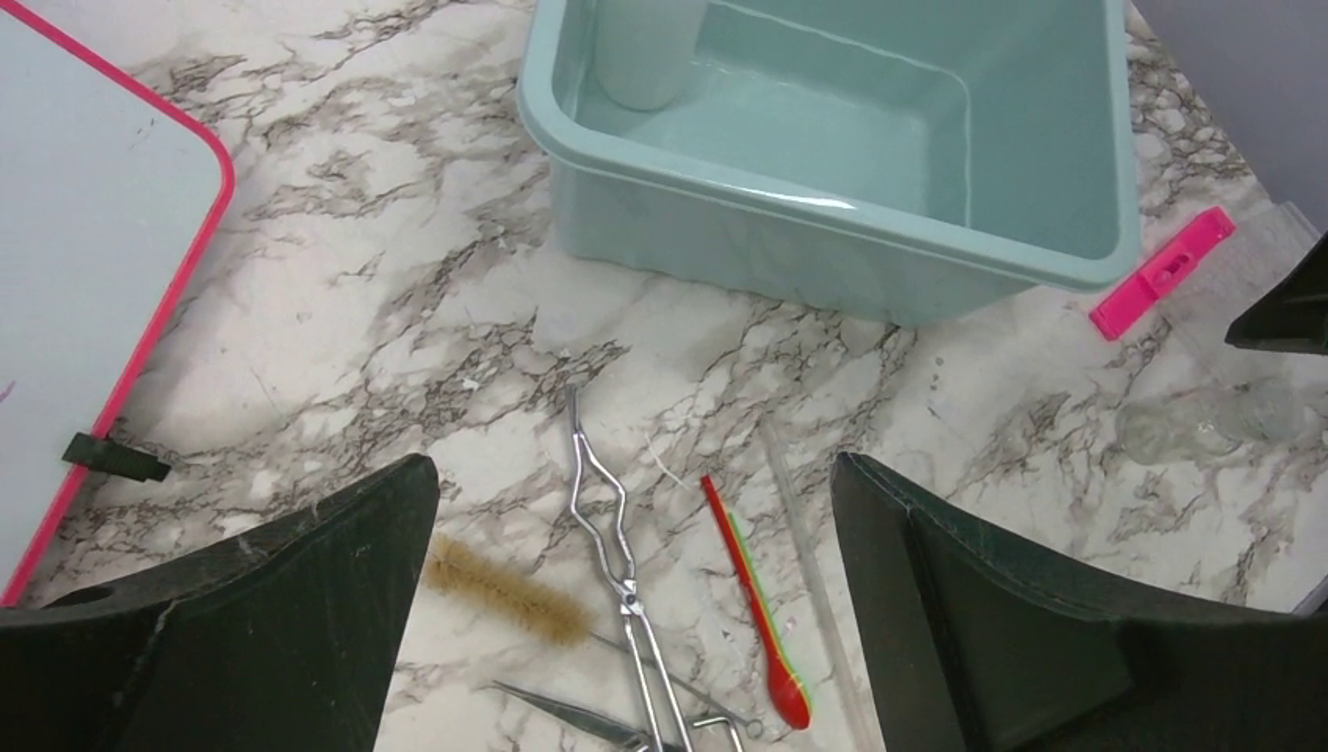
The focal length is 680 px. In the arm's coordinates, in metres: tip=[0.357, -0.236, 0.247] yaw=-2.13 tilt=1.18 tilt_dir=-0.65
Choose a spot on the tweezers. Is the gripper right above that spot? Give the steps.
Tweezers: at (572, 715)
Going straight down, the gripper lands at: (558, 544)
Error right in the picture: about 0.010 m
Error up in the picture: about -0.084 m
Picture right, in the arm's axes = (cos(yaw), sin(yaw)) = (cos(-2.13), sin(-2.13)) = (-0.531, -0.848)
Picture up, in the arm's axes = (-sin(yaw), cos(yaw)) = (0.848, -0.531)
Move = error right * picture right + error up * picture up = 0.010 * (-0.531, -0.848) + (-0.084) * (0.848, -0.531) = (-0.077, 0.036) m
Target = tip + move = (0.357, -0.236) + (-0.077, 0.036) = (0.280, -0.200) m
Length of the move = sqrt((-0.077)^2 + 0.036^2) = 0.085 m
Lined up (within 0.02 m)? 0.085 >= 0.02, so no
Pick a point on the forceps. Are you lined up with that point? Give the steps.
Forceps: at (605, 516)
Going straight down, the gripper lands at: (558, 544)
Error right in the picture: about 0.025 m
Error up in the picture: about 0.015 m
Picture right, in the arm's axes = (cos(yaw), sin(yaw)) = (cos(-2.13), sin(-2.13)) = (-0.531, -0.848)
Picture up, in the arm's axes = (-sin(yaw), cos(yaw)) = (0.848, -0.531)
Move = error right * picture right + error up * picture up = 0.025 * (-0.531, -0.848) + 0.015 * (0.848, -0.531) = (-0.001, -0.029) m
Target = tip + move = (0.357, -0.236) + (-0.001, -0.029) = (0.356, -0.265) m
Length of the move = sqrt((-0.001)^2 + (-0.029)^2) = 0.029 m
Lined up (within 0.02 m)? 0.029 >= 0.02, so no
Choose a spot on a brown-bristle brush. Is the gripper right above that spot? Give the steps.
Brown-bristle brush: at (498, 583)
Going straight down, the gripper lands at: (558, 544)
Error right in the picture: about -0.029 m
Error up in the picture: about -0.021 m
Picture right, in the arm's axes = (cos(yaw), sin(yaw)) = (cos(-2.13), sin(-2.13)) = (-0.531, -0.848)
Picture up, in the arm's axes = (-sin(yaw), cos(yaw)) = (0.848, -0.531)
Move = error right * picture right + error up * picture up = -0.029 * (-0.531, -0.848) + (-0.021) * (0.848, -0.531) = (-0.002, 0.036) m
Target = tip + move = (0.357, -0.236) + (-0.002, 0.036) = (0.355, -0.200) m
Length of the move = sqrt((-0.002)^2 + 0.036^2) = 0.036 m
Lined up (within 0.02 m)? 0.036 >= 0.02, so no
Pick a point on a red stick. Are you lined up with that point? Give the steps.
Red stick: at (755, 603)
Going straight down, the gripper lands at: (558, 544)
Error right in the picture: about 0.110 m
Error up in the picture: about -0.032 m
Picture right, in the arm's axes = (cos(yaw), sin(yaw)) = (cos(-2.13), sin(-2.13)) = (-0.531, -0.848)
Picture up, in the arm's axes = (-sin(yaw), cos(yaw)) = (0.848, -0.531)
Move = error right * picture right + error up * picture up = 0.110 * (-0.531, -0.848) + (-0.032) * (0.848, -0.531) = (-0.086, -0.076) m
Target = tip + move = (0.357, -0.236) + (-0.086, -0.076) = (0.271, -0.312) m
Length of the move = sqrt((-0.086)^2 + (-0.076)^2) = 0.115 m
Lined up (within 0.02 m)? 0.115 >= 0.02, so no
